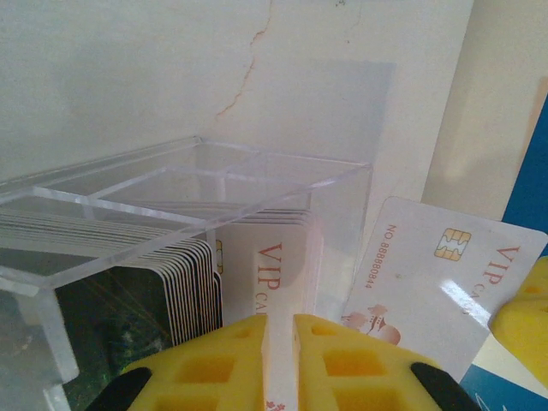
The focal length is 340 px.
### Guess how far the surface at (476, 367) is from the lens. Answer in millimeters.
663

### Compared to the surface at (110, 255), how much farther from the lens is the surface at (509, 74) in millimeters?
472

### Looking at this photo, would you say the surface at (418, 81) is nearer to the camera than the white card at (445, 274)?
No

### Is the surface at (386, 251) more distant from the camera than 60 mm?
Yes

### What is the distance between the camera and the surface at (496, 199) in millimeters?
584

